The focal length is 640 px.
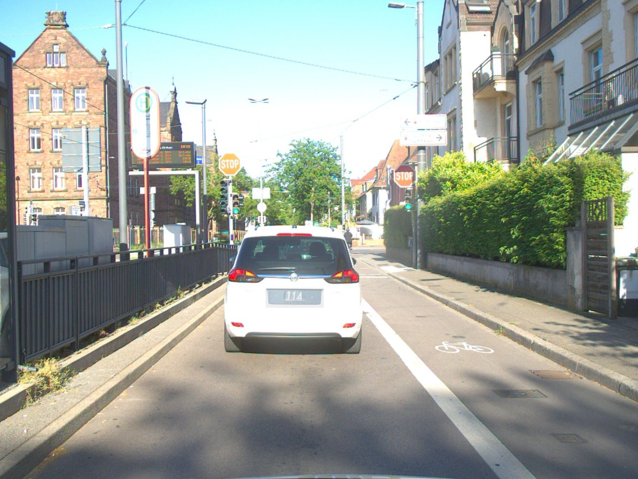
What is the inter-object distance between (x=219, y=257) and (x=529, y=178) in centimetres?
920

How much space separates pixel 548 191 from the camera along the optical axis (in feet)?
40.2

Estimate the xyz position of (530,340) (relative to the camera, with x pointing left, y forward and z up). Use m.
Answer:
(-3.07, 9.35, -1.40)

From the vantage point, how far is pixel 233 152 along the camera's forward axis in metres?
26.2

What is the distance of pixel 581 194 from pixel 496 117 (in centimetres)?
2200

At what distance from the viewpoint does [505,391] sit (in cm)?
660

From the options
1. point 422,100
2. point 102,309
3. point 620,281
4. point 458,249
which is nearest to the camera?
point 102,309

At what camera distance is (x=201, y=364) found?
764 centimetres

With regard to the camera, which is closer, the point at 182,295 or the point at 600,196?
the point at 600,196

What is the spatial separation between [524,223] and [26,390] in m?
10.9

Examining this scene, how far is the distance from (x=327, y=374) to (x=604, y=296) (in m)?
5.69

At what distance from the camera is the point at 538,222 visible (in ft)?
42.3

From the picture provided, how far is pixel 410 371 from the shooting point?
750 cm

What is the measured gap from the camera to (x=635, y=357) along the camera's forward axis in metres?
7.55

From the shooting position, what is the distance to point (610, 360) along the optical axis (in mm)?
7517

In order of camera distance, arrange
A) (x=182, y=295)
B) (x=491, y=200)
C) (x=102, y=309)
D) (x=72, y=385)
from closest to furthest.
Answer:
(x=72, y=385) < (x=102, y=309) < (x=182, y=295) < (x=491, y=200)

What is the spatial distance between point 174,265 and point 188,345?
126 inches

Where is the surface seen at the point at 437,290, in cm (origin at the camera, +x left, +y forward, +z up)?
(-301, 1642, -123)

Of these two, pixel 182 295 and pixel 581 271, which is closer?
pixel 581 271

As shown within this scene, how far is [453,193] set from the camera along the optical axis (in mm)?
19234

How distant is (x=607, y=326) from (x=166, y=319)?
22.2ft

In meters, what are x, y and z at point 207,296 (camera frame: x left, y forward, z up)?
(2.51, 14.42, -1.22)

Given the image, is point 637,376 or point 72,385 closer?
point 72,385
